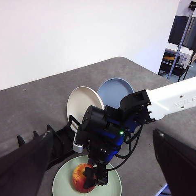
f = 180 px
- Estimate the left/right move needed to align the gripper with the apple at (x=80, y=178).
A) 2.4 in right
B) 2.4 in left
- B
- In the eye-in-hand camera, how far vertically is the apple at (x=80, y=178) from the gripper's approach line?
A) 12.3 in up
B) 12.3 in down
- B
- What's the approach-axis offset to the apple at (x=80, y=178) from the fingertips?
A) 5.1 in
B) 3.4 in
C) 11.1 in
D) 7.5 in
- C
